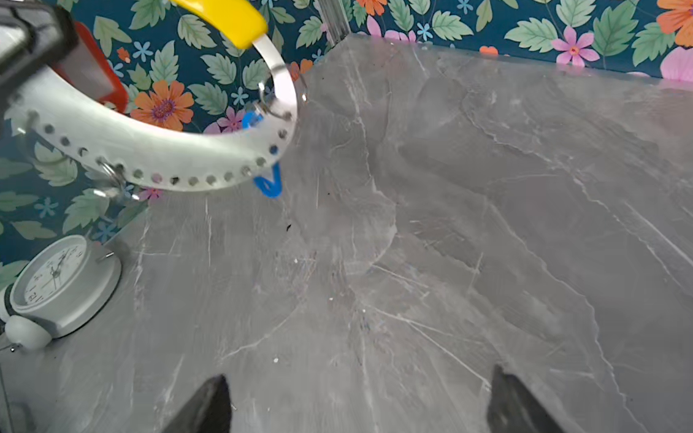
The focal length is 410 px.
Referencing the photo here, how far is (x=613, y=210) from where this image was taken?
0.384 metres

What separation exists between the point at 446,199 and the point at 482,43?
31.0 cm

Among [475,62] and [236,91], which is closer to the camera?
[475,62]

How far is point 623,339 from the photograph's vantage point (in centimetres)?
32.2

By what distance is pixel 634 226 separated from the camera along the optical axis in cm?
36.9

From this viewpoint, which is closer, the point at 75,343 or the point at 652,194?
the point at 652,194

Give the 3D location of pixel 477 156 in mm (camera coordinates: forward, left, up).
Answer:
(483, -157, 69)

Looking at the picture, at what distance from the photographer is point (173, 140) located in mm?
171

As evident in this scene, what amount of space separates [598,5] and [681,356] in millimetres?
384

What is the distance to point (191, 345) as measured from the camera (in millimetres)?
459

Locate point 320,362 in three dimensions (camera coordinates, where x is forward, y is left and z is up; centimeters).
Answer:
(39.7, 2.2, -12.1)

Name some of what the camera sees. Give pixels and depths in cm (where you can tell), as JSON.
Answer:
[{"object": "keyring", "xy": [156, 170]}, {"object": "white clock", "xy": [59, 281], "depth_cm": 53.2}]

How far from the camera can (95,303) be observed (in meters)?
0.536

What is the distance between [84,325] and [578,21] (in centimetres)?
71.6

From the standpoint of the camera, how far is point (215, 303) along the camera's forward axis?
48.2 cm

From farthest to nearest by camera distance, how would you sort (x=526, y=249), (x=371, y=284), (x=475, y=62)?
(x=475, y=62) > (x=371, y=284) > (x=526, y=249)

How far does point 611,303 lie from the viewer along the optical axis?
340mm

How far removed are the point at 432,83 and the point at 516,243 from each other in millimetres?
296
